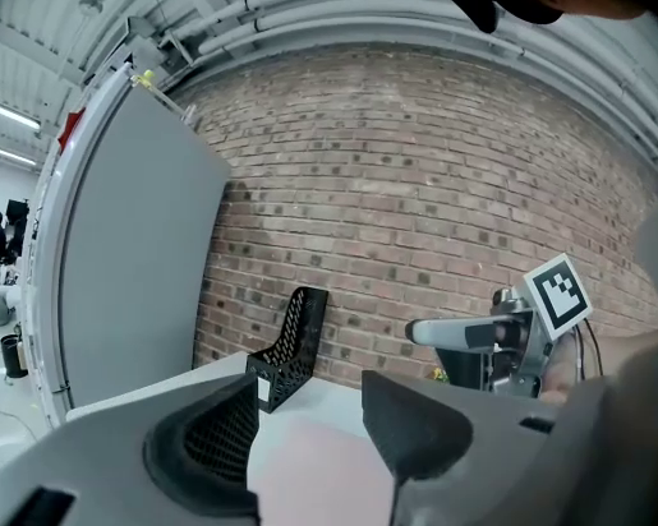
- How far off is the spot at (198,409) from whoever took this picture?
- 1.6 inches
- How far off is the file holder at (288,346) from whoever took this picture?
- 22.5 inches
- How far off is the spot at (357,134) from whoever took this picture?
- 28.0 inches
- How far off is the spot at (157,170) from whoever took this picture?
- 16.4 inches
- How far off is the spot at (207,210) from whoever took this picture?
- 25.2 inches
